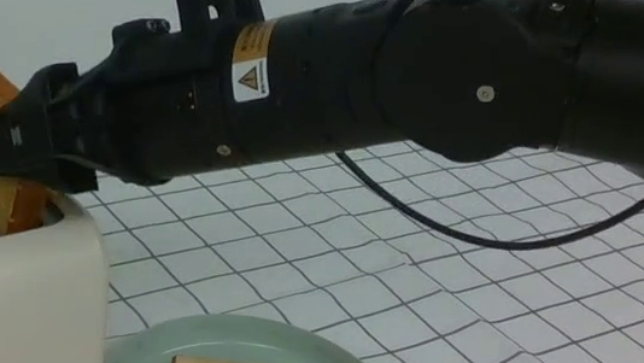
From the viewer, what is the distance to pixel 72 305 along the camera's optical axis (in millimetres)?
496

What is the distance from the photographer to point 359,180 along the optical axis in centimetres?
96.0

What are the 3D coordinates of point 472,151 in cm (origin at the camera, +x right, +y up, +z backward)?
(5.0, 1.0, -37.7)

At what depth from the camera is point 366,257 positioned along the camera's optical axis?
2.802 ft

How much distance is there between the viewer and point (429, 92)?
373 millimetres

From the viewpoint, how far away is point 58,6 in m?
0.82

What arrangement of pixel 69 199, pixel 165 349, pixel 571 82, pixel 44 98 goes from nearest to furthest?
1. pixel 571 82
2. pixel 44 98
3. pixel 69 199
4. pixel 165 349

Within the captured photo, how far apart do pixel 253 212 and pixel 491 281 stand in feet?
0.63

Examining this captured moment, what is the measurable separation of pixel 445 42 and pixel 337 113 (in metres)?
0.05

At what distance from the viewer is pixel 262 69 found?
0.41 m

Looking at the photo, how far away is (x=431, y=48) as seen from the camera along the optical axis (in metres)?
0.37

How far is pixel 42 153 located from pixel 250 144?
0.338ft

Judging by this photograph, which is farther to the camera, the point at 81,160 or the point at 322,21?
the point at 81,160

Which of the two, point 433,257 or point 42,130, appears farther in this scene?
point 433,257

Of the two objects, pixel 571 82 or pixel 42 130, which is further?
pixel 42 130

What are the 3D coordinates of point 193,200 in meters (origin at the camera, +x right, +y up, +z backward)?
(-0.104, -0.016, -0.879)

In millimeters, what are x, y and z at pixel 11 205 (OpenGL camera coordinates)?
(-144, -11, -493)

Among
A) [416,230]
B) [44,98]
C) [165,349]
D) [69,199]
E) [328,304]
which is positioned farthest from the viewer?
[416,230]

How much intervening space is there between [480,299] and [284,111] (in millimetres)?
466

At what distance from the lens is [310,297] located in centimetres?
79.0

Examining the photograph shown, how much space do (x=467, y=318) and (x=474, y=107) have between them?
18.05 inches

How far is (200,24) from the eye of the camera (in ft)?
1.41

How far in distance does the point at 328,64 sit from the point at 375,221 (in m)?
0.52
